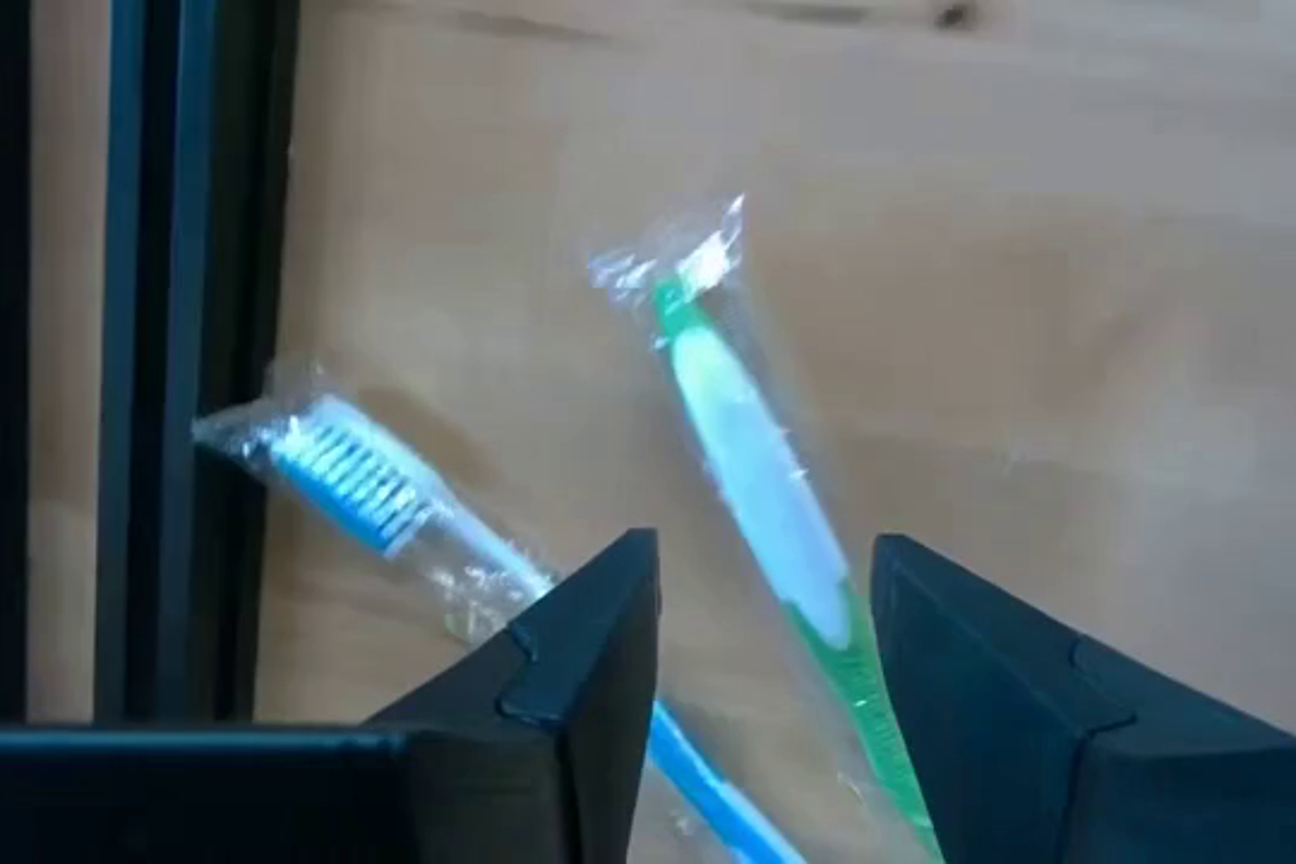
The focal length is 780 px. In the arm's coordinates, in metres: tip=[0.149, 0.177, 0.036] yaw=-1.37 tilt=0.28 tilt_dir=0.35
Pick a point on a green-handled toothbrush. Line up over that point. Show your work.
Green-handled toothbrush: at (750, 457)
Spot straight below the gripper: (752, 533)
Offset right in the picture ≈ 0.000 m
Offset up in the picture ≈ 0.013 m
Picture right, in the arm's axes = (cos(yaw), sin(yaw)) = (cos(-1.37), sin(-1.37)) = (0.199, -0.980)
Picture up, in the arm's axes = (-sin(yaw), cos(yaw)) = (0.980, 0.199)
Move = offset right * picture right + offset up * picture up = 0.000 * (0.199, -0.980) + 0.013 * (0.980, 0.199) = (0.013, 0.003) m
New position = tip + move = (0.149, 0.177) + (0.013, 0.003) = (0.162, 0.180) m
Distance to move = sqrt(0.013^2 + 0.003^2) = 0.013 m
Lined up to begin with (within 0.02 m)? 0.013 < 0.02, so yes
